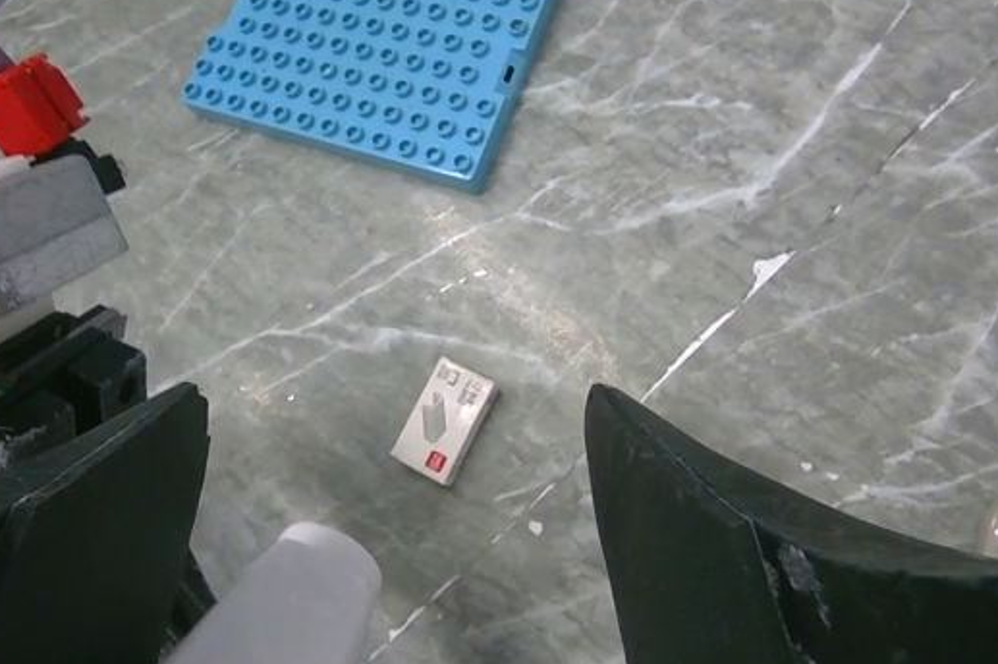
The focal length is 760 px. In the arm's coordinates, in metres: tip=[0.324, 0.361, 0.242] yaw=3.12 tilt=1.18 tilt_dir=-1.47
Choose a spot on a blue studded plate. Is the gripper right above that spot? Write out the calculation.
Blue studded plate: at (379, 51)
Where the gripper would land: (550, 480)
Error right in the picture ≈ -0.080 m
Error up in the picture ≈ 0.231 m
Picture right, in the arm's axes = (cos(yaw), sin(yaw)) = (cos(3.12), sin(3.12)) = (-1.000, 0.022)
Picture up, in the arm's axes = (-sin(yaw), cos(yaw)) = (-0.022, -1.000)
Move = error right * picture right + error up * picture up = -0.080 * (-1.000, 0.022) + 0.231 * (-0.022, -1.000) = (0.075, -0.233) m
Goal = tip + move = (0.324, 0.361) + (0.075, -0.233) = (0.399, 0.128) m
Length of the move = sqrt(0.075^2 + (-0.233)^2) = 0.245 m
Lined up (within 0.02 m)? 0.245 >= 0.02, so no
